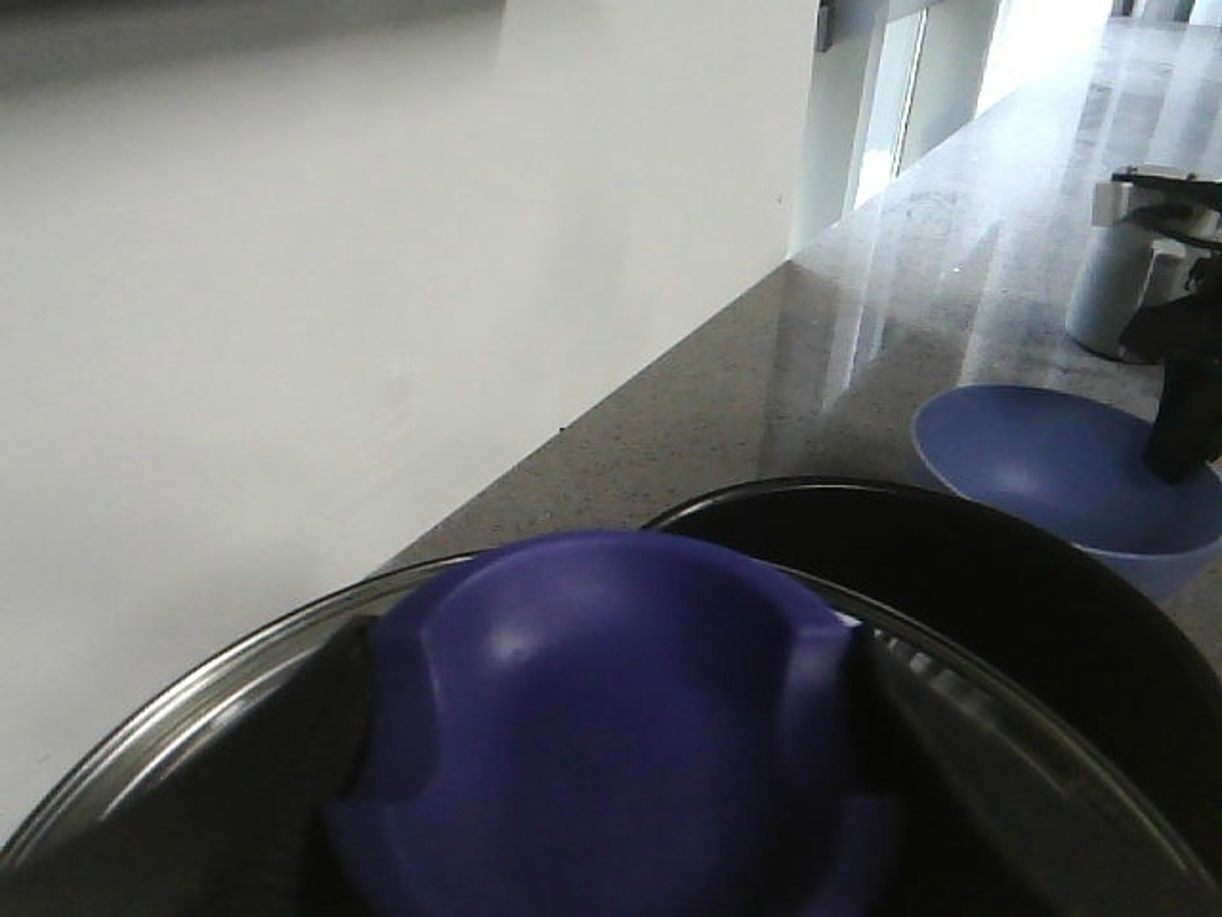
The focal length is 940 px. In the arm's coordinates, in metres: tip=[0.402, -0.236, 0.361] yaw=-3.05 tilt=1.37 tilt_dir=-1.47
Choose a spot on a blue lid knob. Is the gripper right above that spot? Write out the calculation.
Blue lid knob: at (602, 736)
Going straight down, the gripper lands at: (608, 687)
Gap right in the picture ~ -0.001 m
Gap up in the picture ~ -0.017 m
Picture right, in the arm's axes = (cos(yaw), sin(yaw)) = (cos(-3.05), sin(-3.05)) = (-0.996, -0.091)
Picture up, in the arm's axes = (-sin(yaw), cos(yaw)) = (0.091, -0.996)
Move = gap right * picture right + gap up * picture up = -0.001 * (-0.996, -0.091) + (-0.017) * (0.091, -0.996) = (-0.001, 0.017) m
Goal = tip + move = (0.402, -0.236) + (-0.001, 0.017) = (0.401, -0.219) m
Length of the move = sqrt((-0.001)**2 + 0.017**2) = 0.017 m
Lined up (within 0.02 m)? 0.017 < 0.02, so yes
